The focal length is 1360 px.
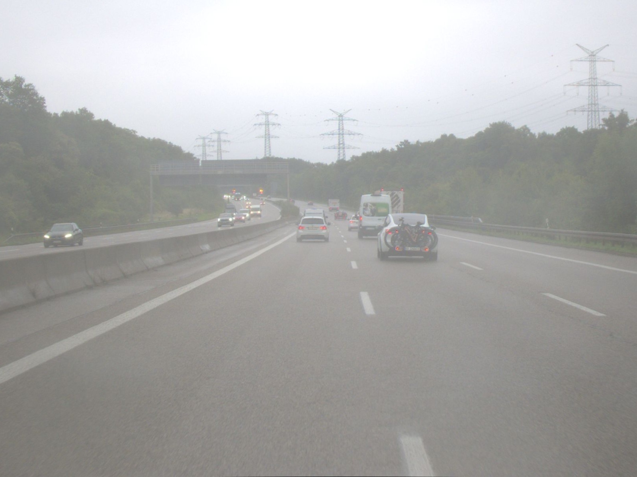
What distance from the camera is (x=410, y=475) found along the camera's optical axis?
319 inches

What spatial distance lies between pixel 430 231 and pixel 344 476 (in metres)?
35.6

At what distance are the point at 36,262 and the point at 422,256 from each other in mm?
21263

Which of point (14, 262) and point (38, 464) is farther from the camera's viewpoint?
point (14, 262)

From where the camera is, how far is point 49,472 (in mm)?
8099

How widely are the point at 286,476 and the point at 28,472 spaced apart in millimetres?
1546

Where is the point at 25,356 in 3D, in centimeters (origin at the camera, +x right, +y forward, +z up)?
(-315, 1472, -126)

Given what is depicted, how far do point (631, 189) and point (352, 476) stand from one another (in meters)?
69.2

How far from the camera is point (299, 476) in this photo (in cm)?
807

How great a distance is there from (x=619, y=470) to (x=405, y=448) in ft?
4.92

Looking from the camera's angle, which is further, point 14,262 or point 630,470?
point 14,262

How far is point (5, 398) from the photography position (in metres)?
11.4

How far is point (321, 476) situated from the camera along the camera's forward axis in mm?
8123

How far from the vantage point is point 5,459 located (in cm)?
861

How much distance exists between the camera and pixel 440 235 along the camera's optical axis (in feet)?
141

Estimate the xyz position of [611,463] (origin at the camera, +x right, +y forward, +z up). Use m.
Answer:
(1.84, 8.56, -1.41)

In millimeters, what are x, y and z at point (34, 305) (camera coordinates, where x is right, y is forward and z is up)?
(-4578, 22008, -1072)

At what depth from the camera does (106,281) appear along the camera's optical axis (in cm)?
2883

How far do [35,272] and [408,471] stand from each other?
15789 millimetres

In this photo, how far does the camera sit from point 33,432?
31.8 ft
